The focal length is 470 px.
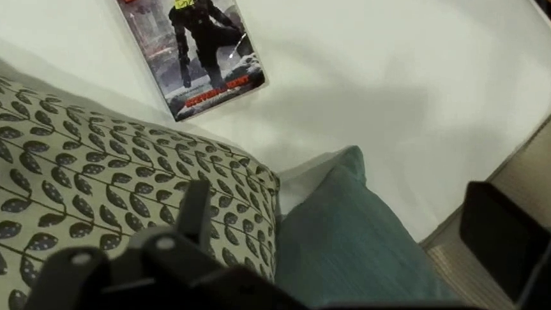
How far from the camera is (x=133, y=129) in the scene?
432 mm

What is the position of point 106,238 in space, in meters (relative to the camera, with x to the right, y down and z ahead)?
(-0.111, 0.055, 0.301)

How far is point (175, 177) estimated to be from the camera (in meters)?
0.40

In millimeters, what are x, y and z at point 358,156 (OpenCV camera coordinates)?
(98, 2, 567)

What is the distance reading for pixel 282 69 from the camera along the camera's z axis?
0.52 m

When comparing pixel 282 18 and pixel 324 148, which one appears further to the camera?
pixel 324 148

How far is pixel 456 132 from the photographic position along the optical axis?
598mm

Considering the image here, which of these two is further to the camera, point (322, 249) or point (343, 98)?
point (343, 98)

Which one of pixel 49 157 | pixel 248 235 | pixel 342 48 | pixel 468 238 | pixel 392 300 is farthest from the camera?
pixel 342 48

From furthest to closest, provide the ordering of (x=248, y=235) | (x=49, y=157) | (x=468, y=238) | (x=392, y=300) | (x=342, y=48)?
(x=342, y=48) → (x=392, y=300) → (x=248, y=235) → (x=49, y=157) → (x=468, y=238)

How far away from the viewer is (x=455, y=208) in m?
0.63

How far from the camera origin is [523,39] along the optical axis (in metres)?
0.58

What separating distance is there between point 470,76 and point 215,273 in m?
0.56

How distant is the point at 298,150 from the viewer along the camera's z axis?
21.81 inches

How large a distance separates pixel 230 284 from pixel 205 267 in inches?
0.44

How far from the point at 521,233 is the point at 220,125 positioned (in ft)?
1.37

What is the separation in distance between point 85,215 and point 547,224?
0.51m

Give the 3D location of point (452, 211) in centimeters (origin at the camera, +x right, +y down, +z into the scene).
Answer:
(23.1, 7.4, 63.2)

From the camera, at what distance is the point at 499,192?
149 mm

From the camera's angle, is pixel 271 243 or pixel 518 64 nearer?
pixel 271 243

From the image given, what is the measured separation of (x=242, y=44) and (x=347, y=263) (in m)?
0.24

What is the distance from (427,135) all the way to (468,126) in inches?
2.17

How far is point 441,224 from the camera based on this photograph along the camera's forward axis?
2.084 feet
